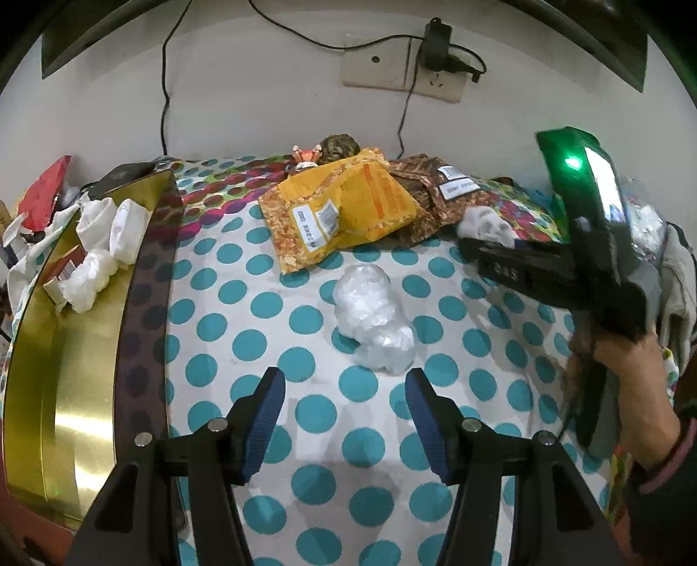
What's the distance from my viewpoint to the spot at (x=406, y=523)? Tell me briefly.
In camera coordinates, the spot at (x=406, y=523) has a depth of 106 mm.
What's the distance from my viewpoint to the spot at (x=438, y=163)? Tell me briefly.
In camera coordinates, the spot at (x=438, y=163) has a depth of 238 mm.
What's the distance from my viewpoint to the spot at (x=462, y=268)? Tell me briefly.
In camera coordinates, the spot at (x=462, y=268) has a depth of 228 mm.
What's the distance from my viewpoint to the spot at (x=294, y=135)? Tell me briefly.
In camera coordinates, the spot at (x=294, y=135) has a depth of 342 mm.
